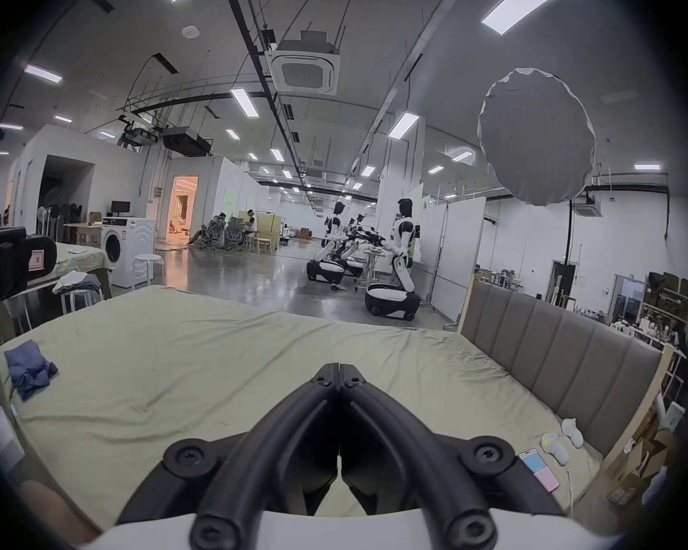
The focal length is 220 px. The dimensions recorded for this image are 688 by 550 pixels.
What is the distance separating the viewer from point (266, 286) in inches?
135.19

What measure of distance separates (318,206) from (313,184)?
1282 mm

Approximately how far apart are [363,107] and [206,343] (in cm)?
778.3

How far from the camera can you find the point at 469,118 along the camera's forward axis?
15.594 ft

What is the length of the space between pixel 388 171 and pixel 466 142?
3.817 metres

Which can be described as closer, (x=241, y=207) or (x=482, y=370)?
(x=482, y=370)

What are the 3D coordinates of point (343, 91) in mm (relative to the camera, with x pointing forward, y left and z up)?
(4926, -42, 5456)

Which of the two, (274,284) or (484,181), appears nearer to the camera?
(274,284)

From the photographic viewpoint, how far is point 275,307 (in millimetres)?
2559

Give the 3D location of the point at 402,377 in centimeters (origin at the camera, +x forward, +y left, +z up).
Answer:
(69.6, -21.0, -36.1)

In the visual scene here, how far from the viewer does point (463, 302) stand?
8.587 feet

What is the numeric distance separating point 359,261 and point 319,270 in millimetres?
1883

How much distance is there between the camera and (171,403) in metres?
0.344

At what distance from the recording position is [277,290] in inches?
129.30

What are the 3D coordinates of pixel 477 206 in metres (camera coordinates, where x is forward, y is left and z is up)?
(2.484, -1.797, 0.920)

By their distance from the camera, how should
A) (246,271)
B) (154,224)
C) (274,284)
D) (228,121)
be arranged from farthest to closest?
(228,121)
(246,271)
(274,284)
(154,224)

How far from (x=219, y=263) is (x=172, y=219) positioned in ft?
15.319

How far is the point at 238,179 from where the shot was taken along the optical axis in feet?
24.281

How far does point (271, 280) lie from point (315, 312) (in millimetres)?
1587

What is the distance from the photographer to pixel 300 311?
2.579 metres

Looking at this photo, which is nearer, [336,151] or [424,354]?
[424,354]

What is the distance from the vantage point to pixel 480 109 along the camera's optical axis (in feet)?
13.194

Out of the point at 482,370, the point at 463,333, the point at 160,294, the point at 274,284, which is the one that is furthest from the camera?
the point at 274,284
